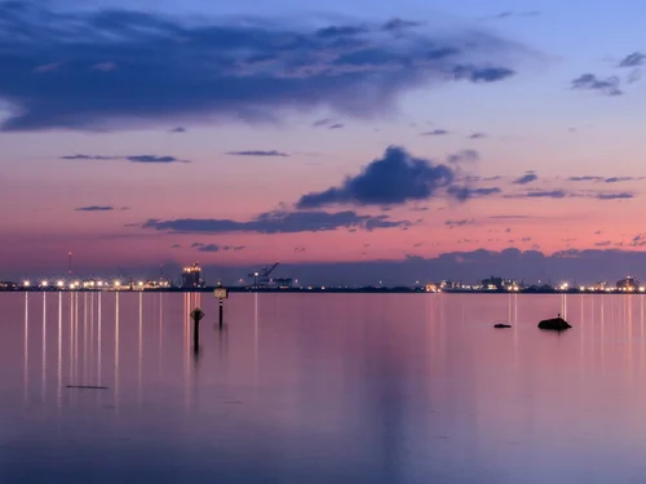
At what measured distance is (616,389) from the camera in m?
36.1

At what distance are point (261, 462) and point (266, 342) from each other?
41.8m

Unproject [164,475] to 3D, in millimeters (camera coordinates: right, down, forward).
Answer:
(-3572, 5282, 19868)

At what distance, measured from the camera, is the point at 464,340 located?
6742 centimetres

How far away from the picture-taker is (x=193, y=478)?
780 inches

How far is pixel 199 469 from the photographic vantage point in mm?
20568

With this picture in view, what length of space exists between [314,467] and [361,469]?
111 centimetres

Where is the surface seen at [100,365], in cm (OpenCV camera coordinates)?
(-1122, 625, 4441)

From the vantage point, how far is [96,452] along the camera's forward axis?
72.5 ft

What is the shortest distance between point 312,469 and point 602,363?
104 ft

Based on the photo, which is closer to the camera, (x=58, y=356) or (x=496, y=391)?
(x=496, y=391)

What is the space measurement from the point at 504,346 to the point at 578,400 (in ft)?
90.1

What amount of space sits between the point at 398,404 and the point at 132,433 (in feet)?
34.1

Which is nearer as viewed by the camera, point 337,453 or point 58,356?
point 337,453

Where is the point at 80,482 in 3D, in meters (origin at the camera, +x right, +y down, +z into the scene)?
(-5.28, 5.24, 19.23)

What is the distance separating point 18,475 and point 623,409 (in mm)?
20004

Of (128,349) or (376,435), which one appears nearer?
(376,435)

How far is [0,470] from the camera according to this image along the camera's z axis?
66.2 feet

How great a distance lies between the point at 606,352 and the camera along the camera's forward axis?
55165mm

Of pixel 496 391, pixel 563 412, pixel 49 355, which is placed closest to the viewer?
pixel 563 412

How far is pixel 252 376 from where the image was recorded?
40.2 metres

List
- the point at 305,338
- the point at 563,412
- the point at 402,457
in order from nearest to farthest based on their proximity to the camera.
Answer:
the point at 402,457, the point at 563,412, the point at 305,338

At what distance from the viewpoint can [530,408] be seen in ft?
99.5
